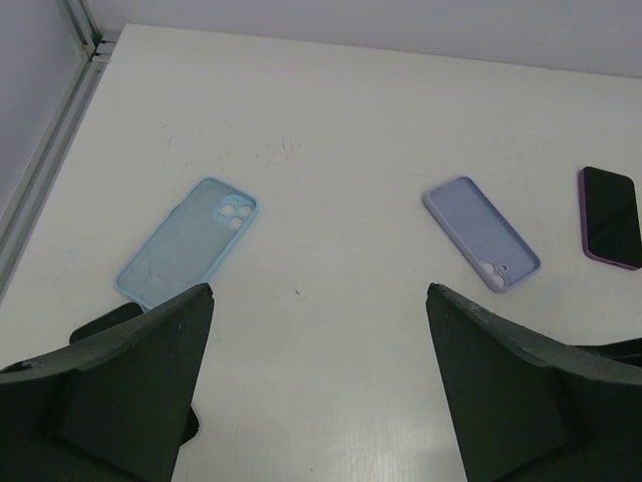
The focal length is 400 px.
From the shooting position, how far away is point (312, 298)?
418mm

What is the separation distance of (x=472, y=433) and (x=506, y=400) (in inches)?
0.99

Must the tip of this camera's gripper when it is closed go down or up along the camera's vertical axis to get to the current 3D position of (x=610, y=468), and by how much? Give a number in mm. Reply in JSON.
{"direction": "down", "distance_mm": 17}

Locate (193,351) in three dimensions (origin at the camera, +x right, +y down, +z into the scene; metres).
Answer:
(-0.043, 0.034, 0.128)

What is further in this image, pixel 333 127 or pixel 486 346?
pixel 333 127

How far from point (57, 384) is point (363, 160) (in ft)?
1.578

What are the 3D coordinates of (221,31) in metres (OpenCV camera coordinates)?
(-0.163, -0.343, 0.622)

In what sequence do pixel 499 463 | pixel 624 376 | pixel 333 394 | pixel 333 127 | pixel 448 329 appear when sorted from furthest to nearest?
pixel 333 127, pixel 333 394, pixel 448 329, pixel 499 463, pixel 624 376

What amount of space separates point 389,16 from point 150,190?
436 millimetres

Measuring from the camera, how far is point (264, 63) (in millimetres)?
591

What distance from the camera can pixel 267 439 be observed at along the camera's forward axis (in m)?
0.351

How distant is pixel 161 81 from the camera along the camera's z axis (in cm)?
55.7

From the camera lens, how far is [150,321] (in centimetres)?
10.3

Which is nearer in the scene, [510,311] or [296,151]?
[510,311]

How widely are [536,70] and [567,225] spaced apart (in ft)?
0.998

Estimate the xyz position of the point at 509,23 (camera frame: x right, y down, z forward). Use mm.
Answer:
(284, -341, 595)

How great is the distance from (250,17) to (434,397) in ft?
1.936

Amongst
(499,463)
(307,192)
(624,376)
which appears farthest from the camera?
(307,192)

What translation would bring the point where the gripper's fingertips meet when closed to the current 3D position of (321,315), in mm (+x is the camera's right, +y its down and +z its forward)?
(0, 54, 261)

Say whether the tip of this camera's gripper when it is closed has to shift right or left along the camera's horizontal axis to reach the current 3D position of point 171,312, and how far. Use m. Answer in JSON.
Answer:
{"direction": "left", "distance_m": 0.042}

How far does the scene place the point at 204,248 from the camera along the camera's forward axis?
1.418ft

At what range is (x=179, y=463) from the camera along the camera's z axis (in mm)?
337

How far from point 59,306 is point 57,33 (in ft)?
1.409

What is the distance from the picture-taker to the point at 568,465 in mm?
68

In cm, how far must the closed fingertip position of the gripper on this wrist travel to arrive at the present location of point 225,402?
26.3

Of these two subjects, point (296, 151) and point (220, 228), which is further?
point (296, 151)

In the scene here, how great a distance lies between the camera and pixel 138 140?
504 mm
